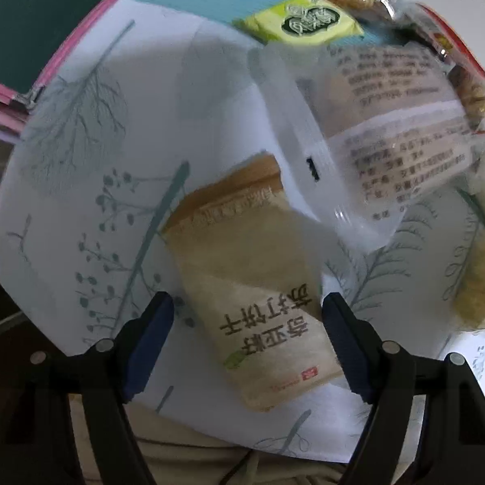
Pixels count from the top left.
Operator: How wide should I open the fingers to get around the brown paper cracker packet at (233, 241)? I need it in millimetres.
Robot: 55 mm, roughly.
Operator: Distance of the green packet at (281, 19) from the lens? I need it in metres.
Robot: The green packet at (281, 19) sits about 0.099 m away.
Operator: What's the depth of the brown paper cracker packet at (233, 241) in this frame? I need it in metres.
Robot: It's roughly 0.109 m from the lens.
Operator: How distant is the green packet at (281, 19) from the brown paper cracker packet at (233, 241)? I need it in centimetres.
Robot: Roughly 12.3 cm.
